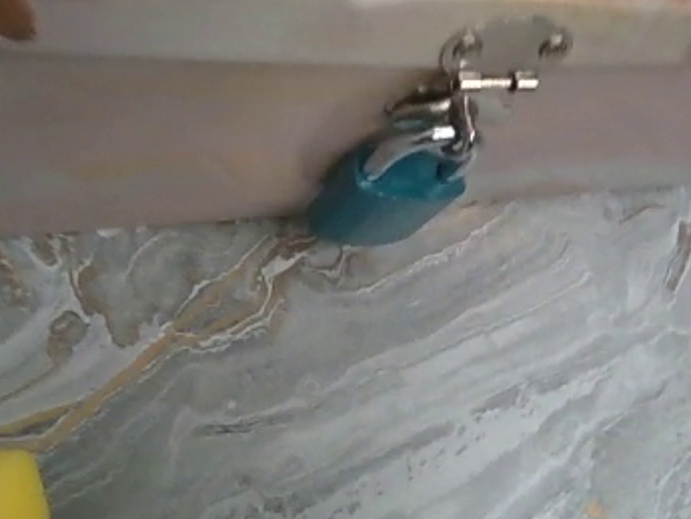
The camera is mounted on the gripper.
the small teal padlock at (387,197) camera distance: 15.1 cm
sensor-to-point at (355,213) distance: 16.3 cm
estimated depth of the point at (139,283): 16.6 cm
farther of the point at (231,349) and the point at (661,195): The point at (661,195)
the point at (105,43) depth: 10.0 cm
